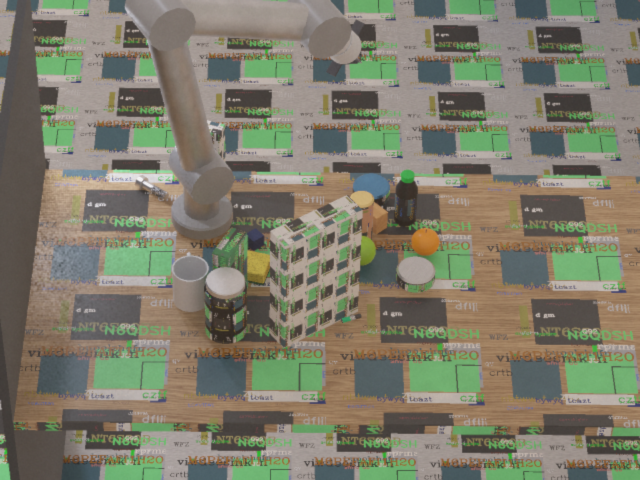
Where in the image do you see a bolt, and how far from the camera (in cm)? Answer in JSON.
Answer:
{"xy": [150, 187], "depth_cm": 486.8}

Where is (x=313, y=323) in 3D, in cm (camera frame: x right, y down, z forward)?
(-1.4, 17.8, 456.4)

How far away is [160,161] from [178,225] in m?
1.467

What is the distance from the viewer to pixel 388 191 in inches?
191.47

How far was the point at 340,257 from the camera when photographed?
4477 millimetres

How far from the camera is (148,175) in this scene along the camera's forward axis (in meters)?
4.931

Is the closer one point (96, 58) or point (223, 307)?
point (223, 307)

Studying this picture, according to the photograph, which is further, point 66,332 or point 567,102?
point 567,102

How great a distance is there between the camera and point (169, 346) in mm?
4552

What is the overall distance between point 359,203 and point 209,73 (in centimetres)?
192.3

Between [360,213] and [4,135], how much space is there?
29.45 inches

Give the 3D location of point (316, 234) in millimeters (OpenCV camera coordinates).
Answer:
(-7, -11, 4379)

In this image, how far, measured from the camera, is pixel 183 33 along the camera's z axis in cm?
435.2

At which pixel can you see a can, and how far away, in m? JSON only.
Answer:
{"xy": [415, 274], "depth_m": 4.672}

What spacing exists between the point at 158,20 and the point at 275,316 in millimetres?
683

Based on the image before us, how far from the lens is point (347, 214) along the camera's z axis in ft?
14.468

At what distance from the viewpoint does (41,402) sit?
4.433 meters

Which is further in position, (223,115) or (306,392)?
(223,115)

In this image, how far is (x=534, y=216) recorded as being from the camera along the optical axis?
486.1cm
